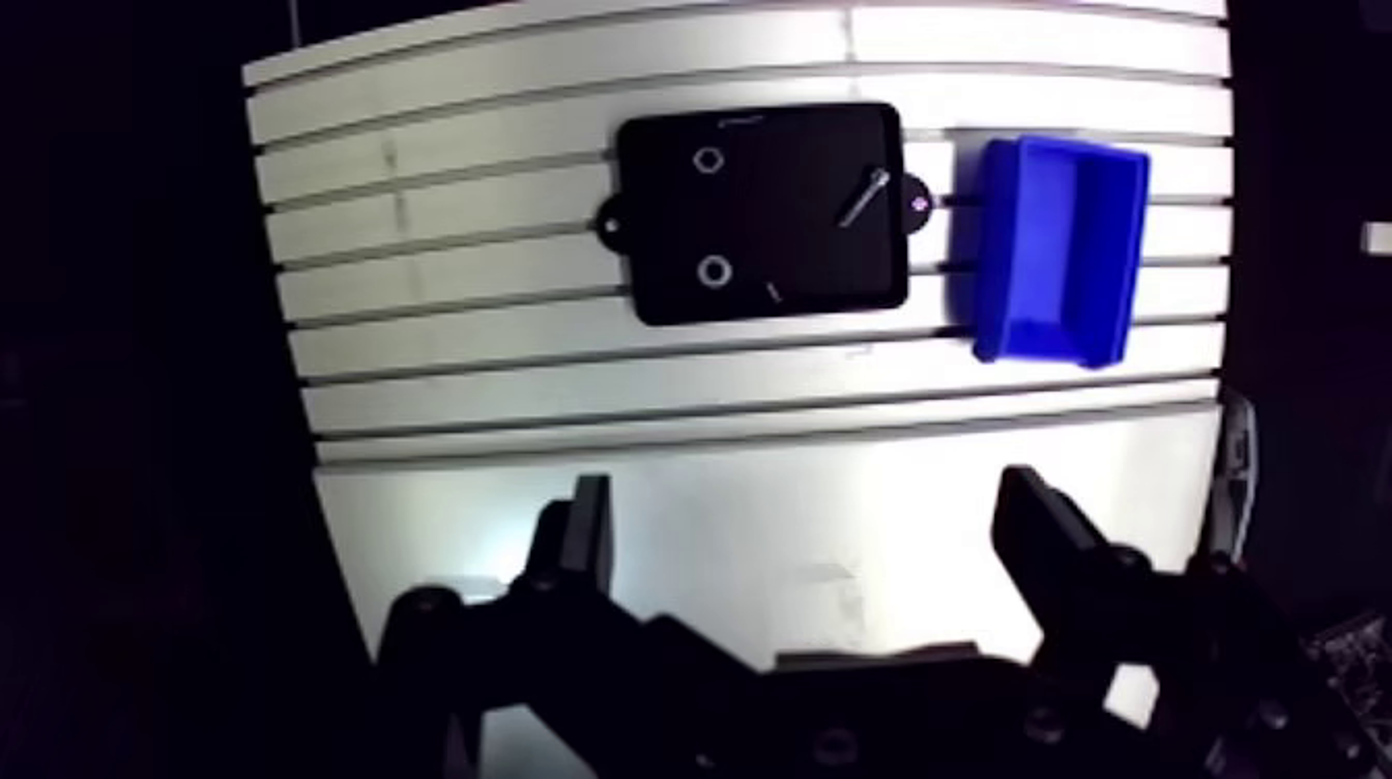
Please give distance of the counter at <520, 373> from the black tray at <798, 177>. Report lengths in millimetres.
About 257 millimetres

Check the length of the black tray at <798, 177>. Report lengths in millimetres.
About 244 millimetres

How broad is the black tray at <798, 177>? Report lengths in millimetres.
About 149 millimetres

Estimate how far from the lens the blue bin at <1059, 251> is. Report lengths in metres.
About 0.549 metres

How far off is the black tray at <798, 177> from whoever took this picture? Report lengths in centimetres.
About 54.0 centimetres

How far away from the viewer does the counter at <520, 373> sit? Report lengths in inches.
About 24.1 inches

